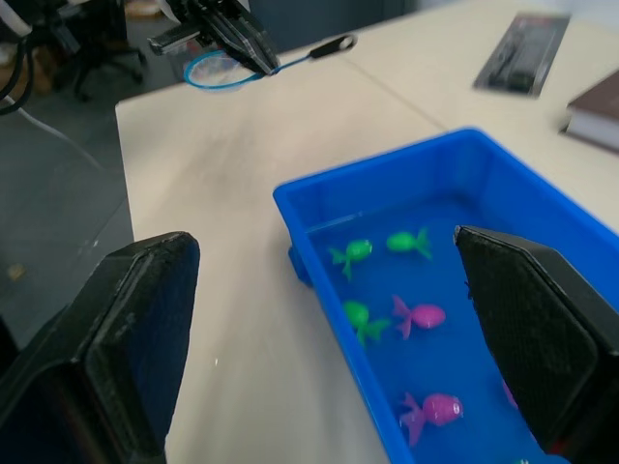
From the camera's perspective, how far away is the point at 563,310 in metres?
0.060

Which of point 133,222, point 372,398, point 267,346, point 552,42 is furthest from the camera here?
point 552,42

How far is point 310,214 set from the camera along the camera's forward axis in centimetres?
33.8

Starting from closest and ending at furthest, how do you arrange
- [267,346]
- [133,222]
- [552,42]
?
[267,346], [133,222], [552,42]

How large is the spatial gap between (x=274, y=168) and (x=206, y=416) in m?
0.280

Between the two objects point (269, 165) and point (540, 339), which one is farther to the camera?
point (269, 165)

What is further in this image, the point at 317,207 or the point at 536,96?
the point at 536,96

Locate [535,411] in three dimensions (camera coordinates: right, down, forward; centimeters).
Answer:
(4.1, 3.3, 6.8)

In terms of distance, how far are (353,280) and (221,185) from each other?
8.52 inches

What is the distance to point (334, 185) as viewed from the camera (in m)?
0.323

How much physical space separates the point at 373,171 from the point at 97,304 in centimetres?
28.6

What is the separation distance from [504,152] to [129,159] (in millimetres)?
457

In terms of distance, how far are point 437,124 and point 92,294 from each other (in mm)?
479

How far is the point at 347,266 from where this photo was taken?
1.037 feet

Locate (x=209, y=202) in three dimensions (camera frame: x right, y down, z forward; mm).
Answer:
(-112, -30, 425)

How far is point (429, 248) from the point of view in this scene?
1.032 feet

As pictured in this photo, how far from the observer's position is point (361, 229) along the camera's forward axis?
34.5cm

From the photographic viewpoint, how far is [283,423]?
24.3 cm

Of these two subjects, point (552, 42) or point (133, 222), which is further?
point (552, 42)

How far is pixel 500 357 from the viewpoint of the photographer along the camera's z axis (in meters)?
0.079

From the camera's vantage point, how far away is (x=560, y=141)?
1.347ft

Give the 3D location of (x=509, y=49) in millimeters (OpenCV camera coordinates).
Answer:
(319, -288, 599)

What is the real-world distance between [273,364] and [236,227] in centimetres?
15.3
